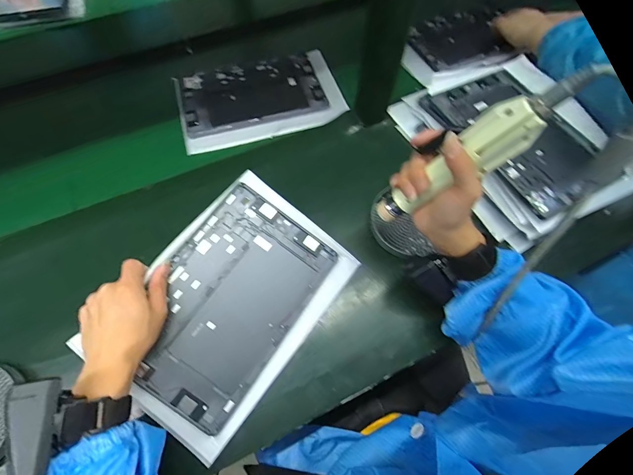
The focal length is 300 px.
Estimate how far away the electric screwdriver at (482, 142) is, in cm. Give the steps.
Edge pixels: (376, 207), (599, 73)
Physical size across the view ≈ 25.2 cm
Size in pixels = √((599 − 376)² + (207 − 73)²) = 260 px
Distance from the camera = focal length × physical size / size in pixels = 300 × 25.2 / 260 = 29.1 cm
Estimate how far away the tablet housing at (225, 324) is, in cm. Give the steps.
Edge pixels: (284, 215), (158, 399)
Physical size across the view ≈ 27.4 cm
Size in pixels = √((284 − 158)² + (399 − 215)²) = 223 px
Distance from the camera = focal length × physical size / size in pixels = 300 × 27.4 / 223 = 36.9 cm
